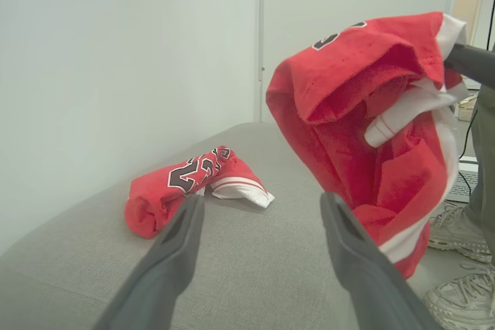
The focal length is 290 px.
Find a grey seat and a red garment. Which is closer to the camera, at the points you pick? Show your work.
Grey seat: at (263, 319), depth: about 33.7 cm
Red garment: at (215, 170), depth: about 51.5 cm
Comparison: 33.7 < 51.5
Closer: grey seat
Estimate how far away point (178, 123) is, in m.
1.081
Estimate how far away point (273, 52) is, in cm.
144.8
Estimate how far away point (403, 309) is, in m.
0.063
